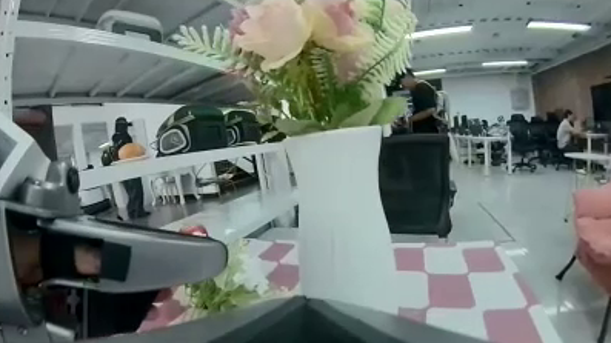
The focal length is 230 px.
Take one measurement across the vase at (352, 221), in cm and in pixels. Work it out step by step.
Physical size ≈ 6.7 cm
Opposite edges: (299, 227), (385, 218)
Size in the image = √((385 - 299)² + (227 - 218)²) = 86 px
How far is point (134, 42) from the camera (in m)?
0.59
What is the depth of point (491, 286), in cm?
27.6
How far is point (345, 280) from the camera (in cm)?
16.6
